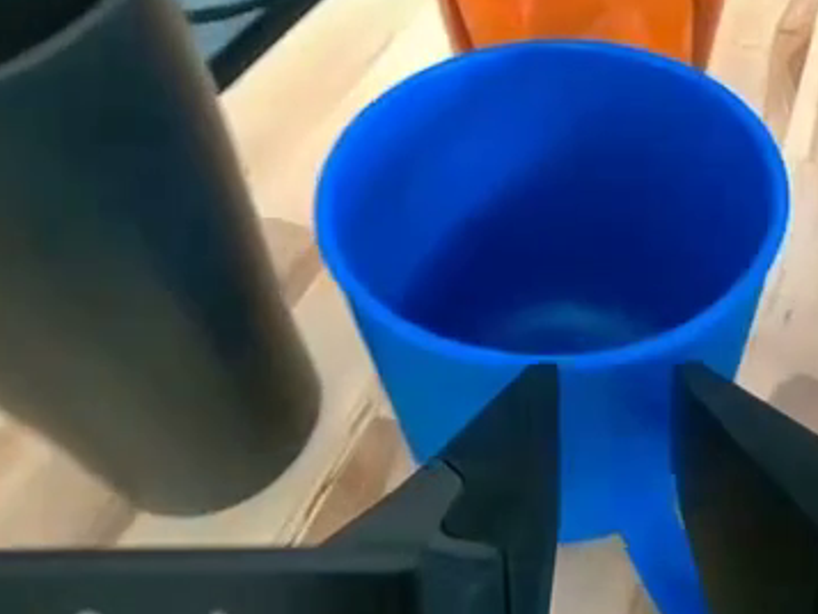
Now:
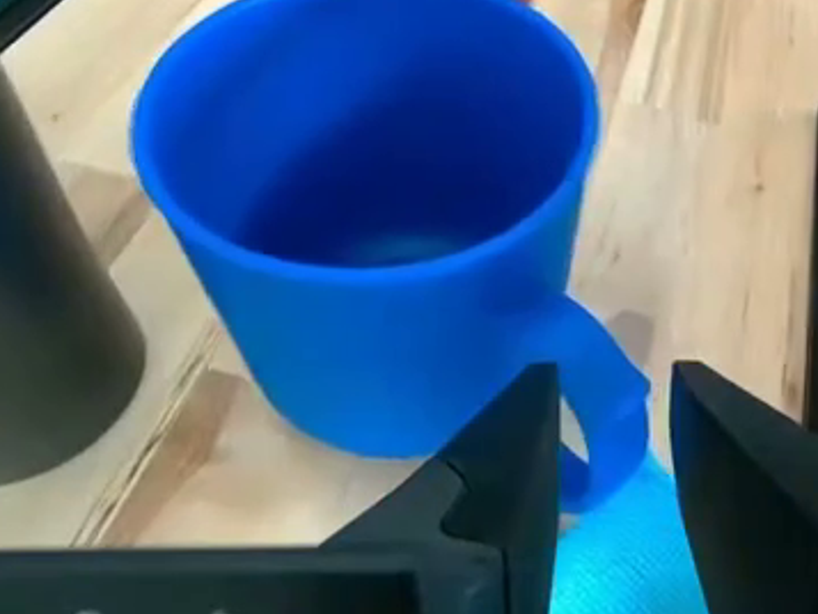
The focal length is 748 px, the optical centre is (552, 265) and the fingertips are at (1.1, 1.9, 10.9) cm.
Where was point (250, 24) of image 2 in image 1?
[429, 97]
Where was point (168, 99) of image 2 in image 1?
[348, 173]
